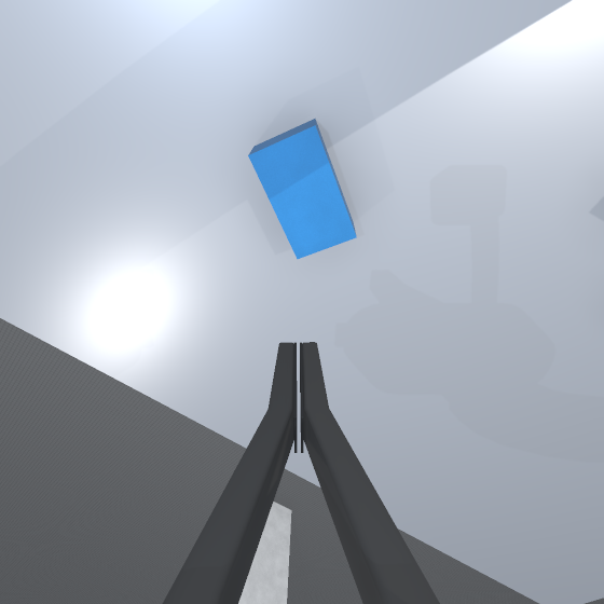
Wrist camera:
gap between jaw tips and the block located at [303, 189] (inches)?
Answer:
5.5 in
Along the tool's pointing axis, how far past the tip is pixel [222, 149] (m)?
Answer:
0.169 m
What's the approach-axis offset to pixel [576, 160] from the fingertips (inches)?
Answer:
6.3 in
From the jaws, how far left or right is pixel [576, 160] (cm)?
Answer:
18.0 cm right
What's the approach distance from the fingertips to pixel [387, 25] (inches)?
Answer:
6.6 in
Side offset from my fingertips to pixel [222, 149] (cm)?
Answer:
4.8 cm left
